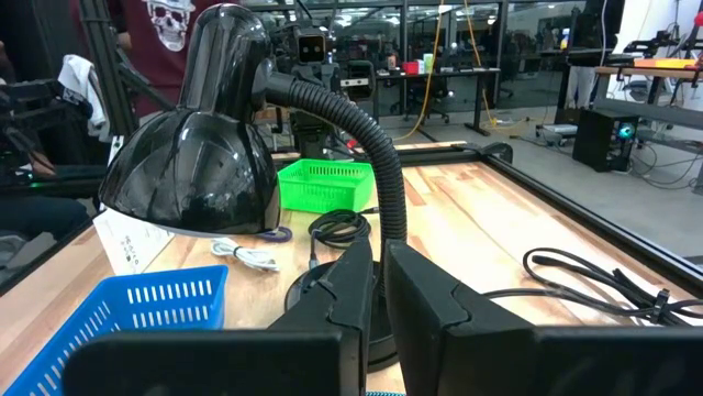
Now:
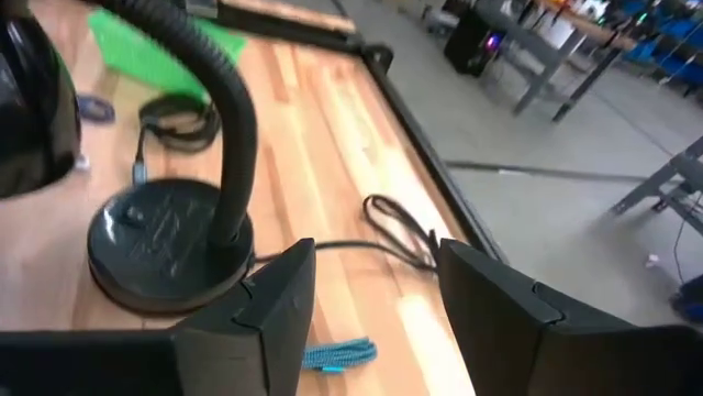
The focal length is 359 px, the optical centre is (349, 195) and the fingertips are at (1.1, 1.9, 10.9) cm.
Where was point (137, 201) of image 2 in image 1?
[313, 275]
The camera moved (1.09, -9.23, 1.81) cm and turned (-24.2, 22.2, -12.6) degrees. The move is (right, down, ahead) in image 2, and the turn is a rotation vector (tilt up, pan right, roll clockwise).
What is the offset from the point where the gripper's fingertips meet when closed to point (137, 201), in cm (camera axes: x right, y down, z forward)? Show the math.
In image 1: (313, 275)
Lens distortion: small
Corrected for the turn = (313, 275) rotated by (24.2, -22.2, 12.6) degrees = (156, 92)
Disparity in y = 92 - 201 = -109 px
Pixels from centre = 92 - 195 = -103 px
Depth = (focal length · move down - pixels from centre · move ahead) / disparity = (359 · (-9.23) - (-103) · 1.81) / (-109) = (-3313.57 - (-186.43)) / (-109) = -3127.14 / (-109) = 28.7 cm
Right of the camera ≈ -17.2 cm
Down from the camera ≈ 0.5 cm
Offset = (right, down, depth) - fingertips = (-17.2, 0.5, 28.7) - (1.1, 1.9, 10.9) = (-18.3, -1.4, 17.8) cm
Between the fingers? no
